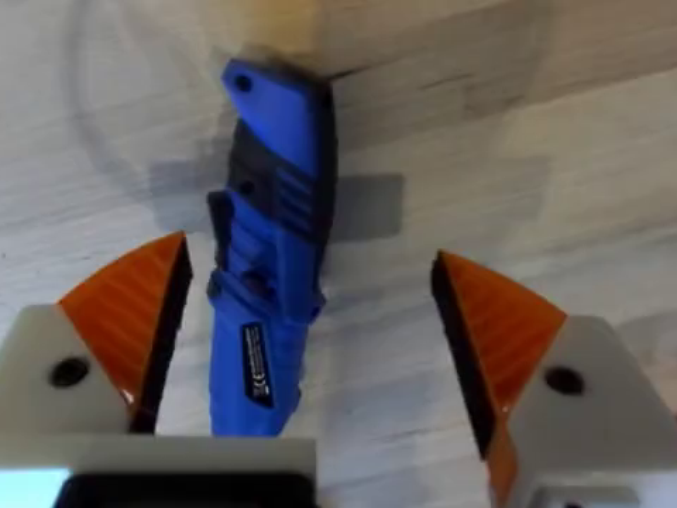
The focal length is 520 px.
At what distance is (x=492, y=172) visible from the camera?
0.849 ft

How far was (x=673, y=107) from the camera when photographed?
25.5 cm

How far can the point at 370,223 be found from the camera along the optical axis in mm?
263

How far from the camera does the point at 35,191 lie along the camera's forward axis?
9.12 inches

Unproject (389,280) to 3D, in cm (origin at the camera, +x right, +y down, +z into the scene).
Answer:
(2.7, 1.4, 28.1)

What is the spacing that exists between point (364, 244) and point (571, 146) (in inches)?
4.38

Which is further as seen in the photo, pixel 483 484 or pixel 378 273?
pixel 483 484

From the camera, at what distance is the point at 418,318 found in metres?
0.30

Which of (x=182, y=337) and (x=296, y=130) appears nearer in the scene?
(x=296, y=130)

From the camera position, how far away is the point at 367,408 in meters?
0.33

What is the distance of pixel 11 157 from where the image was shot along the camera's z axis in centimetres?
22.3

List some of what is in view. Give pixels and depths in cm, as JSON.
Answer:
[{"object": "blue pen-shaped powered screwdriver", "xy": [268, 268], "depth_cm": 22.4}]

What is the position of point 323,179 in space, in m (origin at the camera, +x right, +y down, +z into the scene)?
(-0.006, -0.031, 0.215)

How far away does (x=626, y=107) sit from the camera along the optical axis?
25.2 centimetres

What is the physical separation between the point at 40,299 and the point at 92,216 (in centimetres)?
5.8

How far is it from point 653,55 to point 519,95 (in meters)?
0.06

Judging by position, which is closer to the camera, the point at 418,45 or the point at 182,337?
the point at 418,45

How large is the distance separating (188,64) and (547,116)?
167 millimetres
